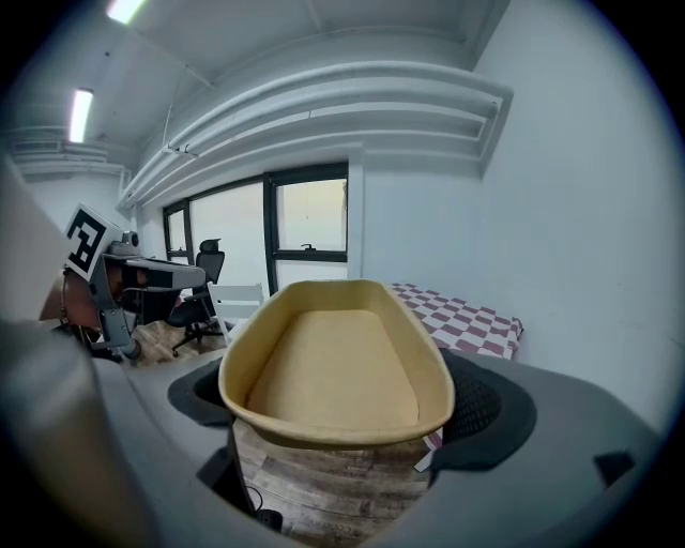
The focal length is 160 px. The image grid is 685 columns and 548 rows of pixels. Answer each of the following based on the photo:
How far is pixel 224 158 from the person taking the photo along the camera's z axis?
4.077 feet

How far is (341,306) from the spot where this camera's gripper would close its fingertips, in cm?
7.5

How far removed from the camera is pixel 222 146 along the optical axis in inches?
41.61

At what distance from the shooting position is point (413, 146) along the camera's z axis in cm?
97.0

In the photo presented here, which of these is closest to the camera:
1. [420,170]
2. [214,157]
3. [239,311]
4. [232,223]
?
[239,311]

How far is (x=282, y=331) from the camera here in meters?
0.134

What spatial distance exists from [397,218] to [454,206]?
1.469 feet

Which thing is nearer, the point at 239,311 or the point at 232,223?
the point at 239,311

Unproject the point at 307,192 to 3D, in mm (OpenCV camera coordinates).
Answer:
(-335, -773, 1475)

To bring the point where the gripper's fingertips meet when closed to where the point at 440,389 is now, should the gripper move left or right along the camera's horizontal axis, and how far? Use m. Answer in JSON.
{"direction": "right", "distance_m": 0.056}

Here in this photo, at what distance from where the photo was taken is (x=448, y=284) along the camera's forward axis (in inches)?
45.09

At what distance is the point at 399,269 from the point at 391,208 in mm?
464

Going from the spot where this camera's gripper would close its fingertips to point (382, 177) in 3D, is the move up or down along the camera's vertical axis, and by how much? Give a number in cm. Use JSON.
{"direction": "up", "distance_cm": 74.5}

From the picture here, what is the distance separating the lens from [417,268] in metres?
1.174

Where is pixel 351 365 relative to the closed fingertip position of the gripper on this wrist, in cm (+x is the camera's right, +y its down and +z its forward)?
(1.5, 2.4, 1.4)

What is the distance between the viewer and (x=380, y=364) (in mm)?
120

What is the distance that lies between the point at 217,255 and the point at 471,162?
2.428 metres

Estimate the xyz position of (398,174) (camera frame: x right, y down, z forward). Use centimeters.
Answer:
(41.5, -70.4, 105.0)

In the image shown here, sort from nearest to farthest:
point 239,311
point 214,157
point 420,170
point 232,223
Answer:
point 239,311, point 420,170, point 214,157, point 232,223

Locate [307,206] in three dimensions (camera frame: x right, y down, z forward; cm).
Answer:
(-33.7, -64.1, 151.3)

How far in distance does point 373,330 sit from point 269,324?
0.306 ft

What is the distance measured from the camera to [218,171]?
1.261 meters

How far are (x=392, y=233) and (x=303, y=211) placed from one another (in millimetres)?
904

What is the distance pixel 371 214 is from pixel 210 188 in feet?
6.745

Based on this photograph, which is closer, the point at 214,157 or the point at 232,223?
the point at 214,157

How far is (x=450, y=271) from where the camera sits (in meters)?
1.122
